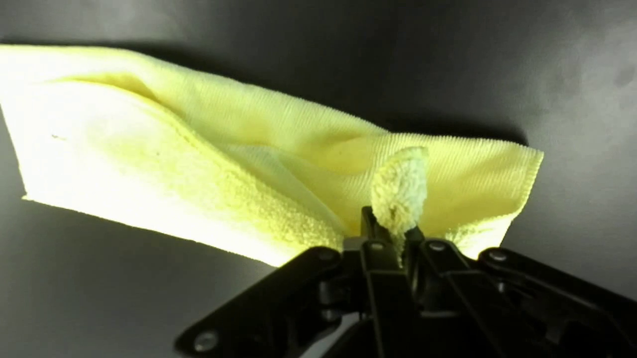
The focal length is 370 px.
**Let me know the depth of the point at 487,130.**
around 8.3 in

**hey which is further back, the point at 16,285 or the towel at pixel 150,168**
the point at 16,285

**Report the depth value at the point at 213,91.**
around 8.9 in

**Tell me the distance from the viewpoint to the point at 159,312.**
around 14.0 in

**The point at 158,132 — depth?**
around 8.9 in

